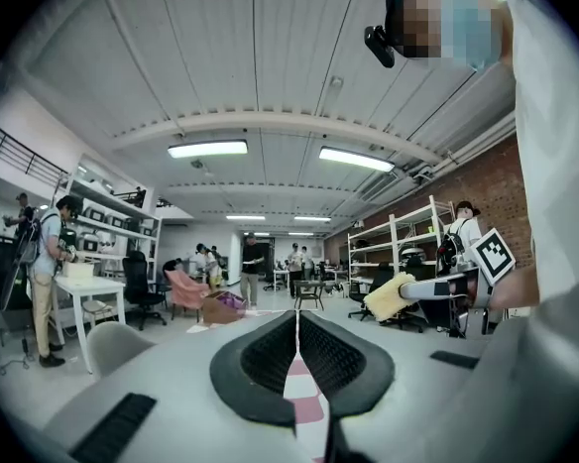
Say the depth of the scrubber. (in feet)
Answer "null" if you can't see it.
Answer: 0.7 feet
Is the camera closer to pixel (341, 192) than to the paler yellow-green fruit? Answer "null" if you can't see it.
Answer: null
distance from camera to pixel (198, 176)? (in feet)
Answer: 10.3 feet
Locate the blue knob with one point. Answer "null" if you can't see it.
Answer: null
the depth at pixel (188, 173)? (in feet)
Answer: 9.8 feet
